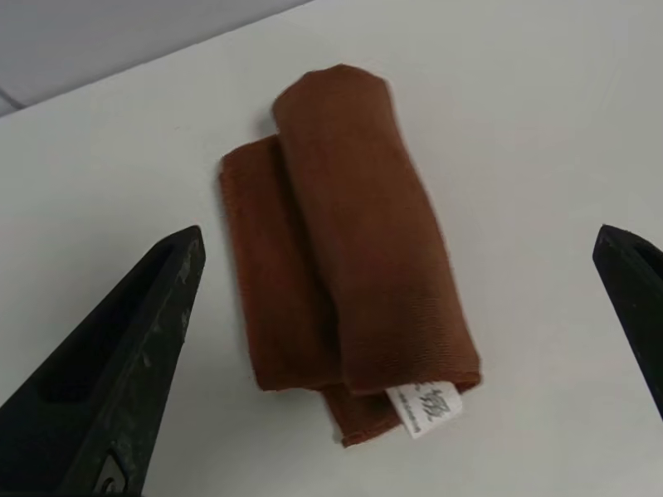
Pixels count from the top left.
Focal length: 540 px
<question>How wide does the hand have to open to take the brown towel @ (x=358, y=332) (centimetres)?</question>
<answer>10.1 centimetres</answer>
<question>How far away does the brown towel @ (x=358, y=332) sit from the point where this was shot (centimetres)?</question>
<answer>21.7 centimetres</answer>
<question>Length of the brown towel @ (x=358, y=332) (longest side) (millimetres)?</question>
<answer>168 millimetres</answer>
